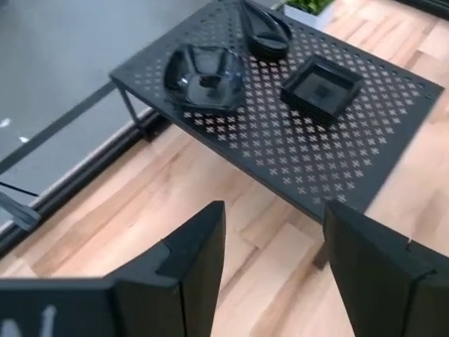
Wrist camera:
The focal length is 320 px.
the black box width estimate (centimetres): 6.5
